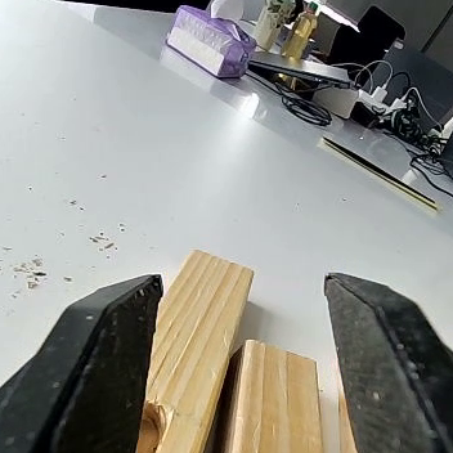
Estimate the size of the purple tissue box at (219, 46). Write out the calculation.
Actual size ≈ 12.1 cm
Endpoints: (173, 28), (248, 58)
Size in the image = √((248 - 173)² + (58 - 28)²) = 81 px
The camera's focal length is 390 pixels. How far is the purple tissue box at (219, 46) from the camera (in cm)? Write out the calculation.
Depth = focal length × actual size / size in the image = 390 × 12.1 / 81 = 58.3 cm
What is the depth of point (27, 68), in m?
0.299
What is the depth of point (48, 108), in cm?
27.0
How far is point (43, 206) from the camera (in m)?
0.196
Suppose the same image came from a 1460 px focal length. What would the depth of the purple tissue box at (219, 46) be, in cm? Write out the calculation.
Depth = focal length × actual size / size in the image = 1460 × 12.1 / 81 = 218.1 cm
